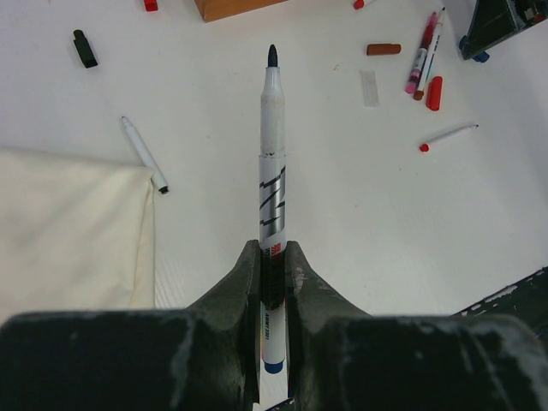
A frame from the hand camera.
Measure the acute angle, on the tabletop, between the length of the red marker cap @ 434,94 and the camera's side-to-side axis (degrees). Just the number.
78
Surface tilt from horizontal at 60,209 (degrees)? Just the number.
3
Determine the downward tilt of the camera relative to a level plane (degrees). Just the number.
76
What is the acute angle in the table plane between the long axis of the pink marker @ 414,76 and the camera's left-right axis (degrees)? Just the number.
69
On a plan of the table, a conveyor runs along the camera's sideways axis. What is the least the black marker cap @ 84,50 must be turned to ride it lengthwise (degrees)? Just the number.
66
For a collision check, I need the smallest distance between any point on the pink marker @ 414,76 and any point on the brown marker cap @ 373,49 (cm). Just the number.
2
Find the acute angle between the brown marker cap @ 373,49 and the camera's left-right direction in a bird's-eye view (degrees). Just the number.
7
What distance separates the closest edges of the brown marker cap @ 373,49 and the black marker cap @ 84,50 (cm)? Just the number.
29
